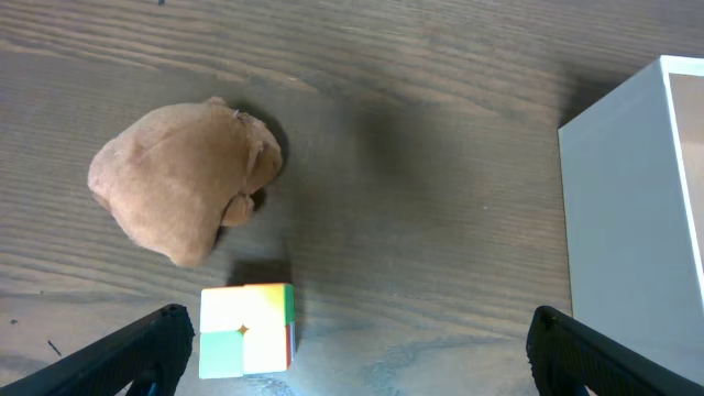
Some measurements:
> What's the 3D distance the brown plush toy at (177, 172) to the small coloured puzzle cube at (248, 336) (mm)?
Just about 100 mm.
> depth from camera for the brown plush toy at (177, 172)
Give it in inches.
Around 7.7 in.
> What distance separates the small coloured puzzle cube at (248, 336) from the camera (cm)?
The small coloured puzzle cube at (248, 336) sits about 20.4 cm away.
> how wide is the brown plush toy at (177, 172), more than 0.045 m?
Yes
